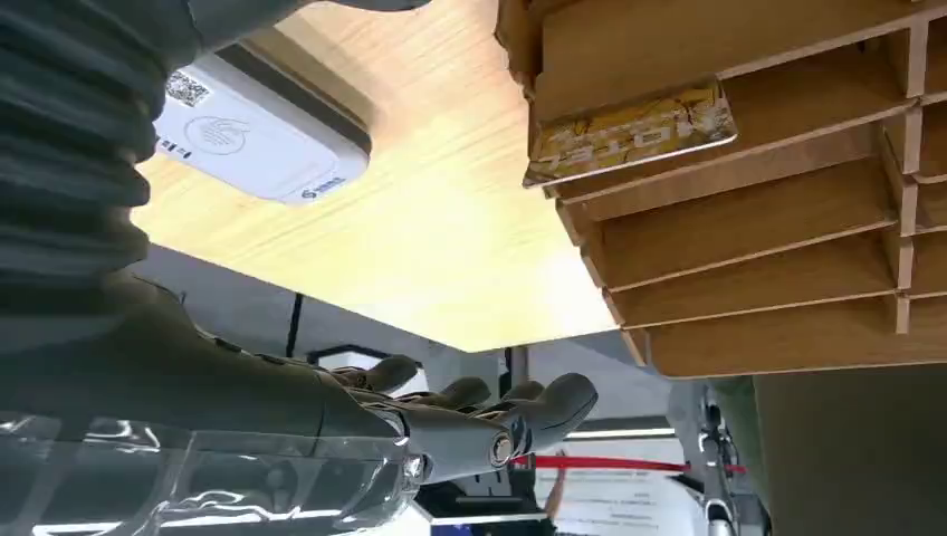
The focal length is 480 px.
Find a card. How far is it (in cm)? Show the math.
Pixel: (631, 131)
Edges: (529, 156), (731, 108)
Size in pixels = √((731 - 529)² + (156 - 108)²) = 208 px
True size ≈ 5.5 cm
Depth = focal length · true size / size in pixels = 480 · 5.5 / 208 = 12.7 cm
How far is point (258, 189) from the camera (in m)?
0.297
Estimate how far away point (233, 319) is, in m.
3.108
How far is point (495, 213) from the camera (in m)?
0.366
